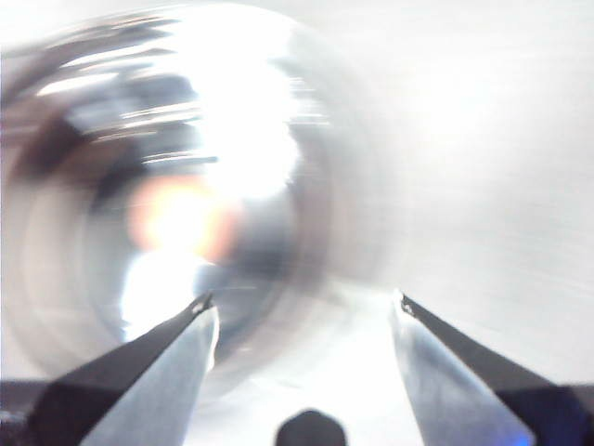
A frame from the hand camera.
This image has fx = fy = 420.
From the viewpoint of this shot, is the spot at (445, 278) under 8 inches away?
Answer: No.
What margin of depth does the spot at (561, 290) have over the spot at (539, 430)?
Answer: 11.1 inches.
Compute the depth of the spot at (199, 430) in camera coordinates.
Answer: 12.7 inches.
Could you estimate how far the spot at (494, 363) is from the camera?
Answer: 3.4 inches.
Guess how far the spot at (280, 415) is from the lens.
Answer: 12.8 inches.
